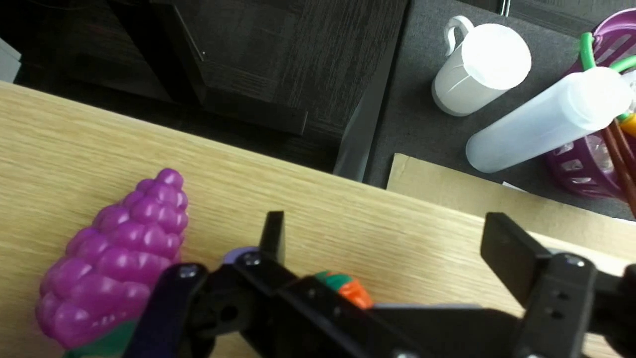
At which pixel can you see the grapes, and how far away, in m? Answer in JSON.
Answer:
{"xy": [119, 259], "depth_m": 0.136}

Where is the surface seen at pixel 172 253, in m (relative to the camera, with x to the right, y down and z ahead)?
(-0.062, 0.031, 0.156)

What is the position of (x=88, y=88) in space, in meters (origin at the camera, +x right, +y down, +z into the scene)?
(-0.629, -0.254, 1.003)

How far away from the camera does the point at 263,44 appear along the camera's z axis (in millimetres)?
1084

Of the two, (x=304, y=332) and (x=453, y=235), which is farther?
(x=453, y=235)

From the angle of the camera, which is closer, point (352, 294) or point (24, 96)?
point (352, 294)

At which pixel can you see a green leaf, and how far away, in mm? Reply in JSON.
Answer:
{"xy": [114, 340], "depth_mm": 135}

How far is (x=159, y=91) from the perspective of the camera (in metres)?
0.97

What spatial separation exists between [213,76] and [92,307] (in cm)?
100.8

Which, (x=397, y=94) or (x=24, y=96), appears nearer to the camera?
(x=24, y=96)

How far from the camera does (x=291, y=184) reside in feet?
0.62

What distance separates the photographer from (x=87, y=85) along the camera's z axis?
1.00 meters

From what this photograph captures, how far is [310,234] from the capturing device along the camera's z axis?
185 millimetres

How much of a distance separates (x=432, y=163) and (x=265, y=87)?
28.94 inches

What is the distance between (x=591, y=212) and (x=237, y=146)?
0.81 m

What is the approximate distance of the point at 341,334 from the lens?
78 millimetres

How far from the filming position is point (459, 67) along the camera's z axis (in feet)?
1.26

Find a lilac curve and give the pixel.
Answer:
(233,254)

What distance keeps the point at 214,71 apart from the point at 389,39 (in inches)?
21.43

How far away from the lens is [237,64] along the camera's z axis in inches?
41.89
